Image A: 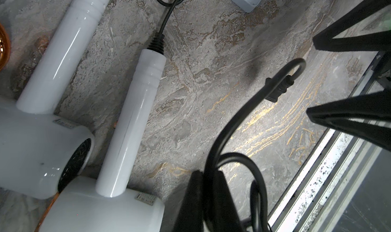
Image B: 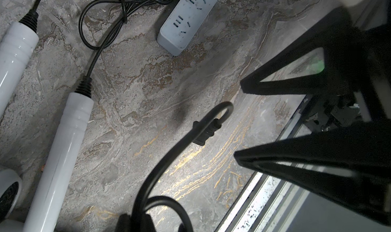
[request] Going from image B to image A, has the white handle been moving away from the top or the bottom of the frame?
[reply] the bottom
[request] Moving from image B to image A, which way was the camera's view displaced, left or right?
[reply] left
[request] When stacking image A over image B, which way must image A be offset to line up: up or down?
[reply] down
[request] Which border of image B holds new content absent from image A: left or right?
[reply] right
